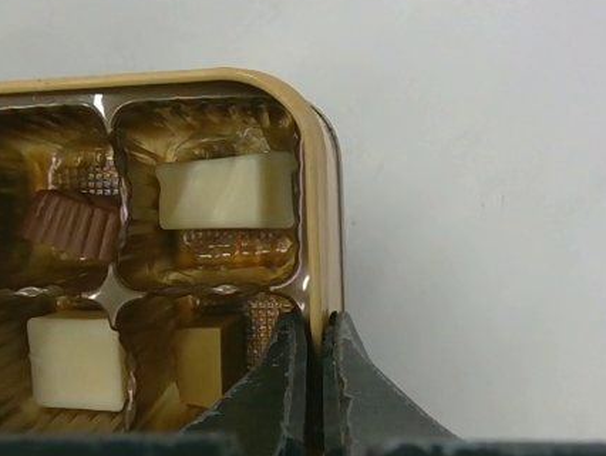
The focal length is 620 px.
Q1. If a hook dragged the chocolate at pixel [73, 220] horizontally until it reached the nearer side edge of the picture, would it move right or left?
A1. Left

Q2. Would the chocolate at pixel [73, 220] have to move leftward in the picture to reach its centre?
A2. No

